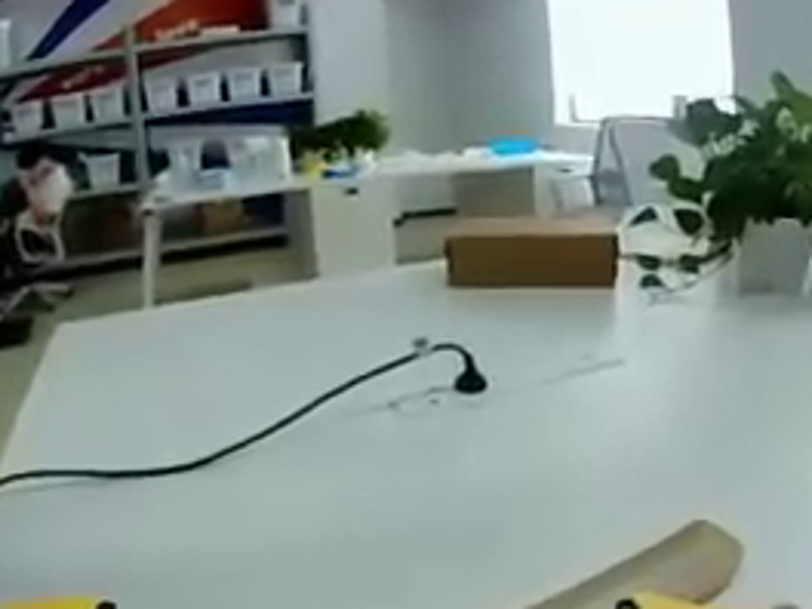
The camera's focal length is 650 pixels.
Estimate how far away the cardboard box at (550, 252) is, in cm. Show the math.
Actual span ≈ 29.6 cm
Edges: (447, 252), (616, 252)
Span in pixels = 616 - 447 = 169 px
Distance from the camera = focal length · actual span / span in pixels = 650 · 29.6 / 169 = 113.8 cm
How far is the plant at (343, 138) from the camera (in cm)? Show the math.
Actual span ≈ 52.9 cm
Edges: (299, 154), (386, 123)
Span in pixels = √((386 - 299)² + (154 - 123)²) = 92 px
Distance from the camera = focal length · actual span / span in pixels = 650 · 52.9 / 92 = 373.8 cm
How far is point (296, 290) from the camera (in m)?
1.229
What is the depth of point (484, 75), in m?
5.785
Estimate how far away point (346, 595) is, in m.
0.427
